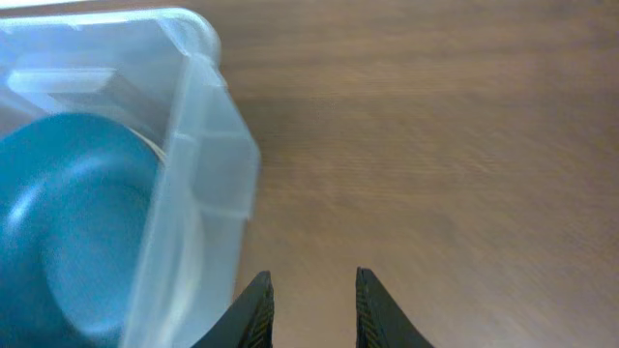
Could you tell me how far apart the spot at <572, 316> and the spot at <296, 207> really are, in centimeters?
Close to 20.6 centimeters.

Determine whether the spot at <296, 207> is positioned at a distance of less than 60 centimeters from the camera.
Yep

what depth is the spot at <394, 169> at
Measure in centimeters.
Close to 26.0 centimeters.

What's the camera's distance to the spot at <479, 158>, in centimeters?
The camera is 25.0 centimeters from the spot at <479, 158>.

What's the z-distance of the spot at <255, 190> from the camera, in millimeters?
277 millimeters or so.

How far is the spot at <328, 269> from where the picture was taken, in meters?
It's roughly 0.246 meters from the lens.

